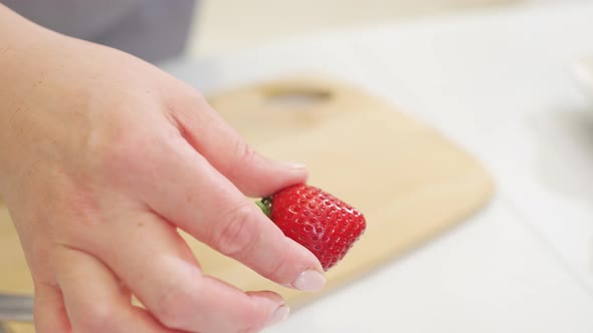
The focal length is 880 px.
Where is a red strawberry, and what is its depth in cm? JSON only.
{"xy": [316, 221], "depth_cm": 29.6}
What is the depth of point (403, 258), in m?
0.395
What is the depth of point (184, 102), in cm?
28.3
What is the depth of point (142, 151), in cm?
26.0
